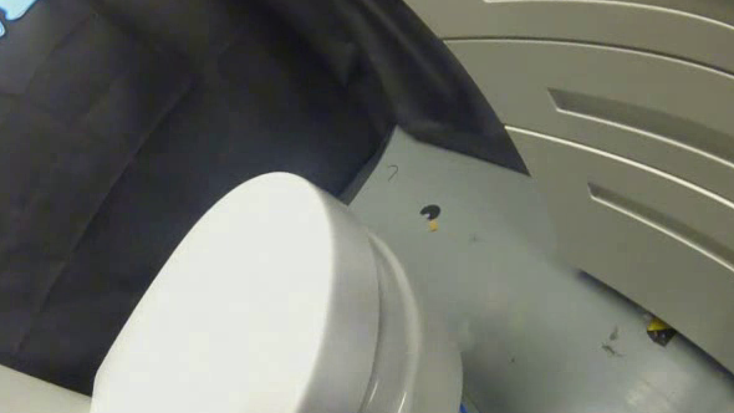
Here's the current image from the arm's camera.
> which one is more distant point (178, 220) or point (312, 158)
point (312, 158)
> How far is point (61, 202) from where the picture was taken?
about 0.845m
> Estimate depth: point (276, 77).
about 1.127m
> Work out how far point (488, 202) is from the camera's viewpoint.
about 0.903m
